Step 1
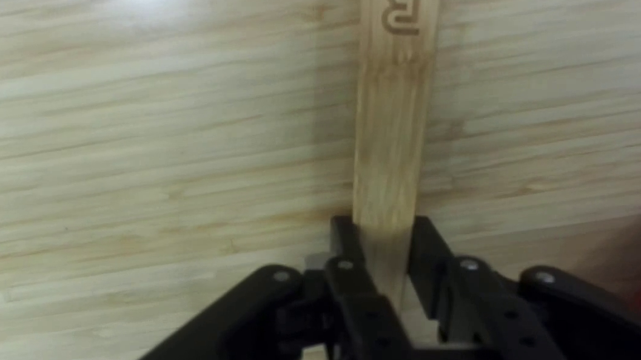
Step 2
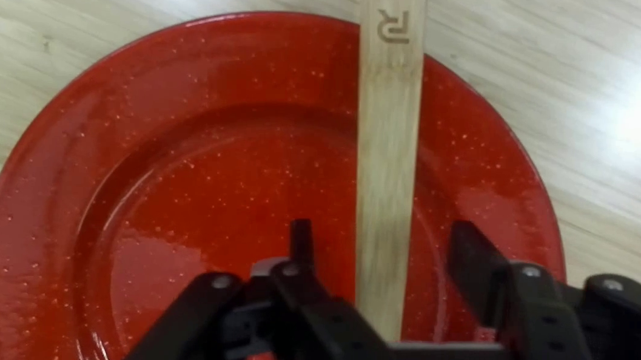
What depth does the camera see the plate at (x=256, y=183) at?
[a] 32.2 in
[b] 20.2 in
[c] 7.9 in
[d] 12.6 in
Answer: c
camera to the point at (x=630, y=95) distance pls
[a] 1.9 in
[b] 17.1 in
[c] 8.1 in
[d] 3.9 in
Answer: c
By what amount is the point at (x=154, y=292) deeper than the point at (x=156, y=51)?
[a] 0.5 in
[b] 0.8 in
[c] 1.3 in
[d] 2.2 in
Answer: c
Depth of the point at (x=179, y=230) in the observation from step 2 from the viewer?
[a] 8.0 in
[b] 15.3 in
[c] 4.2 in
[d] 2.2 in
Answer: a
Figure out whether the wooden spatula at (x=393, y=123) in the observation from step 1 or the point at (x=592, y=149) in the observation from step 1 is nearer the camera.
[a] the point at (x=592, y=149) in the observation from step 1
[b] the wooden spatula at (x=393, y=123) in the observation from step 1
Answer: b
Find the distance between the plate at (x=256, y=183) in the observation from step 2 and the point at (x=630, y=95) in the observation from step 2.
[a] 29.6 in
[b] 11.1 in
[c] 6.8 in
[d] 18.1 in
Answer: c
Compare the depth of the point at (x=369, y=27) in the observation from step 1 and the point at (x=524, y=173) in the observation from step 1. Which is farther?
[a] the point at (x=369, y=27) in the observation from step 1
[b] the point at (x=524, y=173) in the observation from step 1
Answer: b
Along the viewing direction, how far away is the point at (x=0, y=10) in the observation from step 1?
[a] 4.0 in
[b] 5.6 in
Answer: b
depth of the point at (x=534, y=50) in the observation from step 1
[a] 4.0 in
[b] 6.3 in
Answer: b
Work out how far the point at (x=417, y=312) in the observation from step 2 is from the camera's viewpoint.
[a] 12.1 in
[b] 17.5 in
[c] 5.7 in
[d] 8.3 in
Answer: d
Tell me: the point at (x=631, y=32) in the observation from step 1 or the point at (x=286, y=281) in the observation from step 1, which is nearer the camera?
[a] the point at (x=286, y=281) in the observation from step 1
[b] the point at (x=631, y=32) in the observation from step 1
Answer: a
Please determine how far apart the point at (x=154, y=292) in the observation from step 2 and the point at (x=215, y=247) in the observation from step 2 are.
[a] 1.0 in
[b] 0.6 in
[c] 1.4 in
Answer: c
